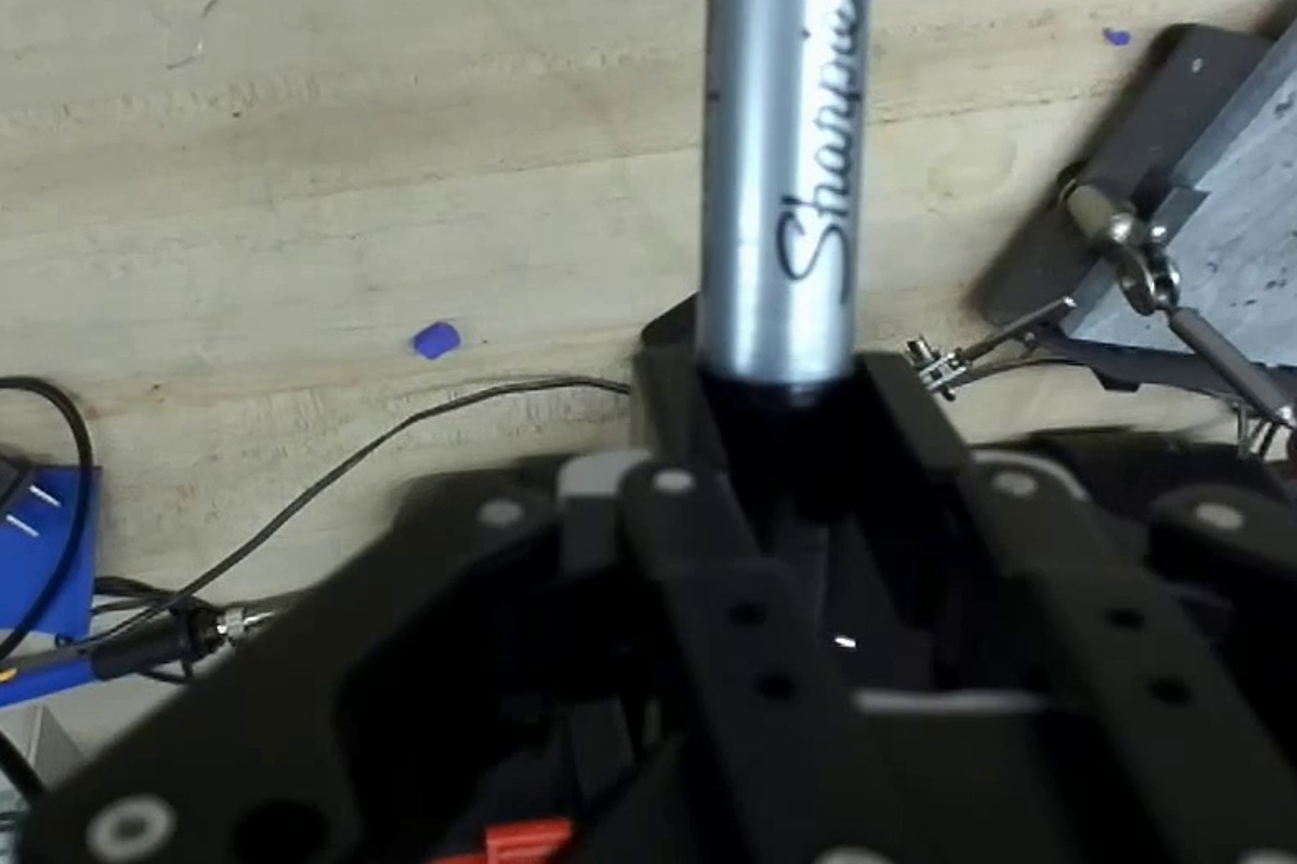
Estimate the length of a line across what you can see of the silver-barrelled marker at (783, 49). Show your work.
True size ≈ 2.0 cm
Endpoints: (707, 47), (866, 52)
Size in the image = √((866 − 707)² + (52 − 47)²) = 159 px
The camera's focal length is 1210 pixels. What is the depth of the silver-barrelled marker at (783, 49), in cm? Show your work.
Depth = focal length × true size / size in the image = 1210 × 2.0 / 159 = 15.2 cm
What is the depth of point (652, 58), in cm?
37.2
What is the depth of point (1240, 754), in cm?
8.0
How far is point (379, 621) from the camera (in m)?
0.10
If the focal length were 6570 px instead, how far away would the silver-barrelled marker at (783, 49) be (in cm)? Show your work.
Depth = focal length × true size / size in the image = 6570 × 2.0 / 159 = 82.6 cm
